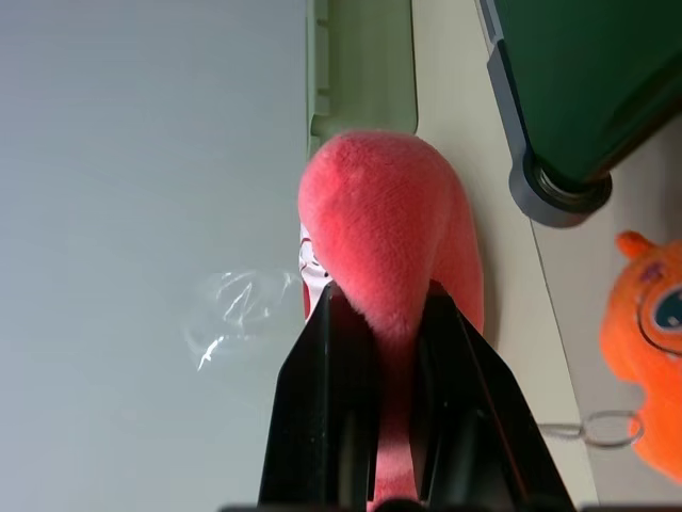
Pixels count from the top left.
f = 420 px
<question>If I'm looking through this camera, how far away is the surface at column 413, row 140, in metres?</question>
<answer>0.079 metres, roughly.</answer>
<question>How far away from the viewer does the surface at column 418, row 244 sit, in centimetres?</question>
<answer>It's roughly 6.9 centimetres from the lens.</answer>
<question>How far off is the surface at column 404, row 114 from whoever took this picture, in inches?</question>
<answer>That's 21.9 inches.</answer>
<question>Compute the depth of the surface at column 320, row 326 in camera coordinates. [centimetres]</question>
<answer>Approximately 6.6 centimetres.</answer>
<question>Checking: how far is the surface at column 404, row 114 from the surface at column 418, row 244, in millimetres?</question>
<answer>Approximately 527 millimetres.</answer>
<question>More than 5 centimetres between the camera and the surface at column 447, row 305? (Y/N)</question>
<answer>Y</answer>
